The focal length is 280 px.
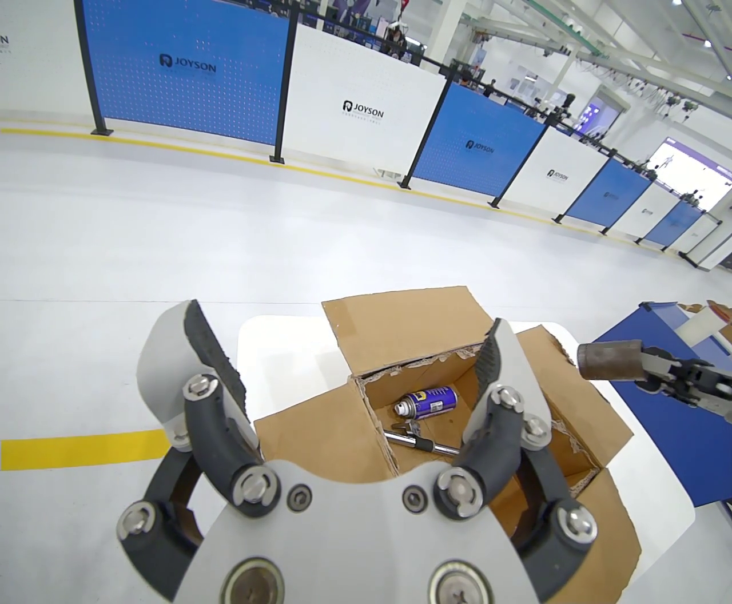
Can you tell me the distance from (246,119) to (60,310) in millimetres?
2130

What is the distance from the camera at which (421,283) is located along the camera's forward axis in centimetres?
203.1

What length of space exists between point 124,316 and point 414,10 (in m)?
6.08

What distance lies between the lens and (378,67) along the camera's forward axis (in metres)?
2.32

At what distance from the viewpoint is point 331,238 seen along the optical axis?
2.05 m

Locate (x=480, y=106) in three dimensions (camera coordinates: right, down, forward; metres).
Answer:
(1.313, -2.141, 2.783)

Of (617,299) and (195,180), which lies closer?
(195,180)

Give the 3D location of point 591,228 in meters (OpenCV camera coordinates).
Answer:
(4.439, -1.526, 4.942)

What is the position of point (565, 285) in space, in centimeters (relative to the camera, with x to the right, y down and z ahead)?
(229.7, -26.5, 291.2)

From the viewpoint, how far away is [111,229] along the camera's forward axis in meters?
1.46

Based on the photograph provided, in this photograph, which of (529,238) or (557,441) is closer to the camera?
(557,441)

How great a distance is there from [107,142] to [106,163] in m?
0.39

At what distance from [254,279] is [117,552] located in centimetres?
120.6

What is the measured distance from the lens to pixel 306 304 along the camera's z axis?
4.994 ft

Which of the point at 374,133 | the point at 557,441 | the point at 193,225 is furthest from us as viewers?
the point at 374,133

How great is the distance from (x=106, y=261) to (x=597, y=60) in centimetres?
872.4

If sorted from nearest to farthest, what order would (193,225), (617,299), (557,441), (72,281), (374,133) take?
1. (557,441)
2. (72,281)
3. (193,225)
4. (374,133)
5. (617,299)

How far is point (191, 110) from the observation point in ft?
7.20

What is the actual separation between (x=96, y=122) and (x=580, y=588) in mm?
3483

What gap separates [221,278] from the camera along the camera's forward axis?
1.46 m

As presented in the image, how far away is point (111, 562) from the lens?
67.0cm

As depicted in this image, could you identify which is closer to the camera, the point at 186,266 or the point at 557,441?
the point at 557,441

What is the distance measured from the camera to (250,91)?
7.235 feet
